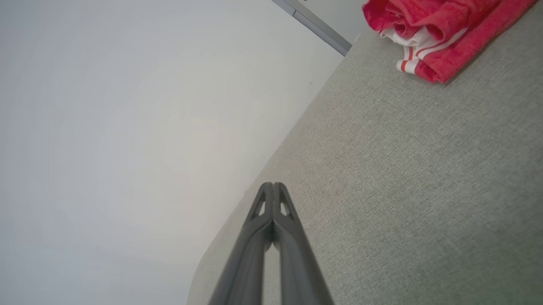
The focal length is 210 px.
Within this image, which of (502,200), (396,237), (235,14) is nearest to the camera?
(502,200)

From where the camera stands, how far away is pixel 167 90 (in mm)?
504

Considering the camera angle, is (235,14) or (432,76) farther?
(235,14)

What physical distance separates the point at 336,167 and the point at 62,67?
0.612 meters

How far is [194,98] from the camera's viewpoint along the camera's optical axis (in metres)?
0.520

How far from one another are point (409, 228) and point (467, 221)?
35 millimetres

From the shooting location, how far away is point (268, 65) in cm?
51.6

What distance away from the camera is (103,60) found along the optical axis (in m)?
0.452

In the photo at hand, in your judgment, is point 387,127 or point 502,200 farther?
point 387,127

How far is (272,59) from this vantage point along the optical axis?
51.2 cm

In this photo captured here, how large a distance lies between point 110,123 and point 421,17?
0.632 m

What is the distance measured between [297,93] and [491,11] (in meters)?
0.424

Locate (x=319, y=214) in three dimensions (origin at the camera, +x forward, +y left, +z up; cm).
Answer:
(22.9, -5.3, -6.9)

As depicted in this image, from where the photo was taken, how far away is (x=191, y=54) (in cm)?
48.4

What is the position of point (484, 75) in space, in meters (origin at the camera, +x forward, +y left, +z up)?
(0.142, -0.153, 0.055)

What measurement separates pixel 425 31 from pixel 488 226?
0.531 feet

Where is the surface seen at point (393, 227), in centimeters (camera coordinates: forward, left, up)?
(15.8, -9.3, -5.8)

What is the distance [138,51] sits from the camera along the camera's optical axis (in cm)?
46.1

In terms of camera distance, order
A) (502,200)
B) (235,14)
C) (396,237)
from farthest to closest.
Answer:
(235,14) → (396,237) → (502,200)

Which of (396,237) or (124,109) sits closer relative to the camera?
(396,237)

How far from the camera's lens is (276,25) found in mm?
489

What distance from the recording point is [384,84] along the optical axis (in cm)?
22.8

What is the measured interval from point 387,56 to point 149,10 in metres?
0.476
